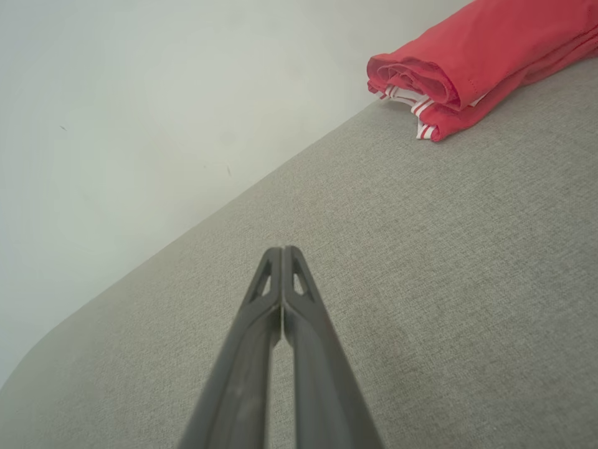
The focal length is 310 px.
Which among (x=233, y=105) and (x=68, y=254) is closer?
(x=233, y=105)

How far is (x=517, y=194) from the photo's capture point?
7.61 inches

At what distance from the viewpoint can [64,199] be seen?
0.62 meters

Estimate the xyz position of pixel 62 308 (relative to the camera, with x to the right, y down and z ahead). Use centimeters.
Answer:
(-60.5, 21.3, 74.6)

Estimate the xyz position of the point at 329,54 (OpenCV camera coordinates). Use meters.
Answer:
(0.053, -0.299, 0.561)

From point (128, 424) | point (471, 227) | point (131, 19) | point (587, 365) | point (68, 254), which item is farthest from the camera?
point (68, 254)

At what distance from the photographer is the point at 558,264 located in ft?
0.50

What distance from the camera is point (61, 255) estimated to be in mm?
682

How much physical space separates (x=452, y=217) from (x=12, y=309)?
100.6 centimetres

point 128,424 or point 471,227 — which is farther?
point 128,424

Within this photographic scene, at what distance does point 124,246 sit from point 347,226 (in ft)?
2.04

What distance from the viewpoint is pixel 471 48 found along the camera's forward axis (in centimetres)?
25.3

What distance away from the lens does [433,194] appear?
231 mm

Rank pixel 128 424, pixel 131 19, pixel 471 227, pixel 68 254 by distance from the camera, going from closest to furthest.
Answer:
pixel 471 227, pixel 128 424, pixel 131 19, pixel 68 254

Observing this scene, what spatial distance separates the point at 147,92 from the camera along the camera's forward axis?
1.825 feet

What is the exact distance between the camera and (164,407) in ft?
0.73

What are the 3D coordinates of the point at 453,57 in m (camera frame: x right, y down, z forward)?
(0.123, -0.132, 0.251)

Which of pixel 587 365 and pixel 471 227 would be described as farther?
pixel 471 227

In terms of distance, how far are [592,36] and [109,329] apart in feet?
1.84

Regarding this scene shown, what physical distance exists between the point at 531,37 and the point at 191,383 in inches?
14.82

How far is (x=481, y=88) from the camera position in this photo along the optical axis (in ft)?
0.78

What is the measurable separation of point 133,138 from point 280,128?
0.920 ft

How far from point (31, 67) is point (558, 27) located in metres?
0.72
